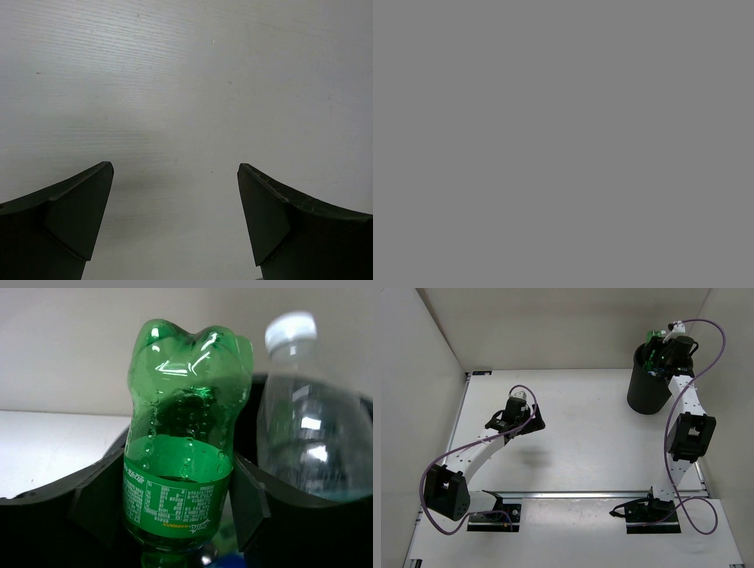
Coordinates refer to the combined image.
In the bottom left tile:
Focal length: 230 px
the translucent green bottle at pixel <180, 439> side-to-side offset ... Right by 4 millimetres
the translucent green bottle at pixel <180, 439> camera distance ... 105 millimetres
